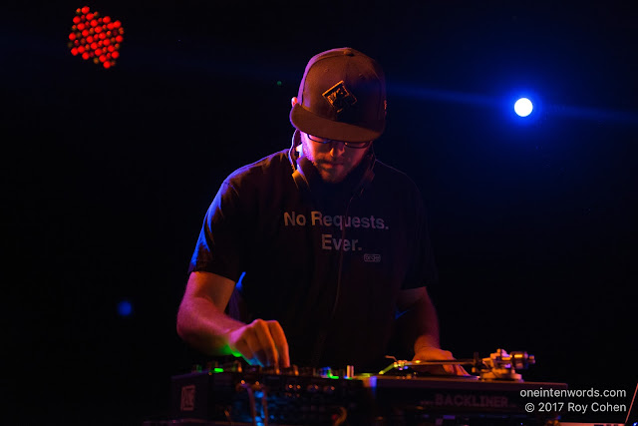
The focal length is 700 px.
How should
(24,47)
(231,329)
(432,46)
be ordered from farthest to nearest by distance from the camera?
(432,46) → (24,47) → (231,329)

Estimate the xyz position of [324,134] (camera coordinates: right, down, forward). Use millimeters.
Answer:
(21, -302, 2678)

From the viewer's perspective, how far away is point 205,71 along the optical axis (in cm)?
464

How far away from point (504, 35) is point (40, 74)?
3295mm

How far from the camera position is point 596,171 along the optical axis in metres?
5.38

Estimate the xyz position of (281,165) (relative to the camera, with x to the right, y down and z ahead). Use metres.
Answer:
(-0.16, -0.21, 3.05)

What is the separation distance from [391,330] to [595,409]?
34.4 inches

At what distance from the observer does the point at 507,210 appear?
5.33m

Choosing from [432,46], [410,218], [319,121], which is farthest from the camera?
[432,46]

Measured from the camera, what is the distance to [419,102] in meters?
5.22

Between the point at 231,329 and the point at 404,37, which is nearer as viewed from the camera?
the point at 231,329

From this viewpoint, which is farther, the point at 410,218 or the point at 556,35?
the point at 556,35

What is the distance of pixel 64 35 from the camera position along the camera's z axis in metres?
4.42

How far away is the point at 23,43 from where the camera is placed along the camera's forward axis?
4.37 metres

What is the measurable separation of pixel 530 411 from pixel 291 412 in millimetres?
686

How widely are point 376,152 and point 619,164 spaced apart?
1.91 m

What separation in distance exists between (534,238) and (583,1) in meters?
1.79

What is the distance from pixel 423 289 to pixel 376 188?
0.52 meters

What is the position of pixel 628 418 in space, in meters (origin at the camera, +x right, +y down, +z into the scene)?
(0.97, 0.65, 2.20)

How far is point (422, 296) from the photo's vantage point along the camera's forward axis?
3.21 meters

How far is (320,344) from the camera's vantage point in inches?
109

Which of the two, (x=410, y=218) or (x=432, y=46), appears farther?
(x=432, y=46)

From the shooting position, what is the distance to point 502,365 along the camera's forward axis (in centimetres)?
204
